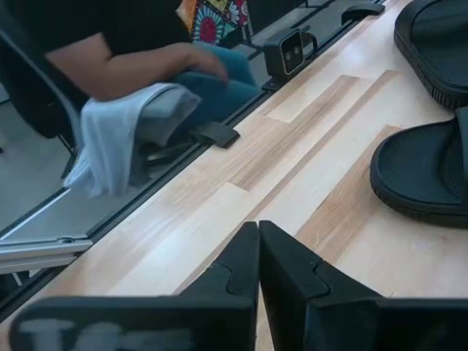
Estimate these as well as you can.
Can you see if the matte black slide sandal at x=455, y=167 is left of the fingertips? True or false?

false

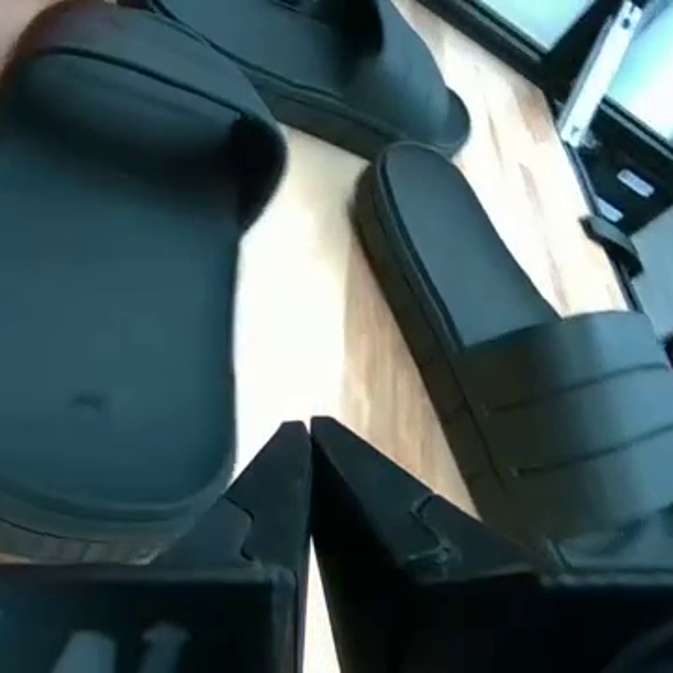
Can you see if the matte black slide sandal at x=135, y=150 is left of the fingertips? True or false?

true

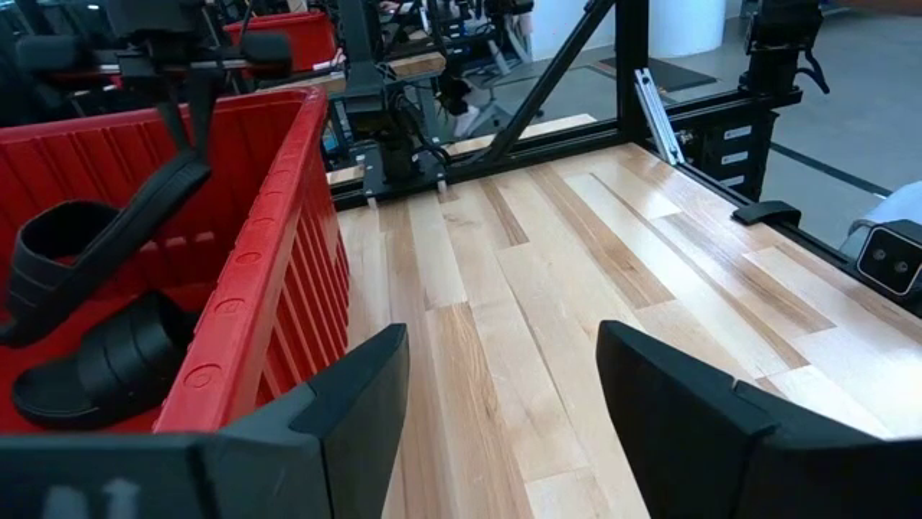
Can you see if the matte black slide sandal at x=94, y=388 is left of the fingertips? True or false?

true

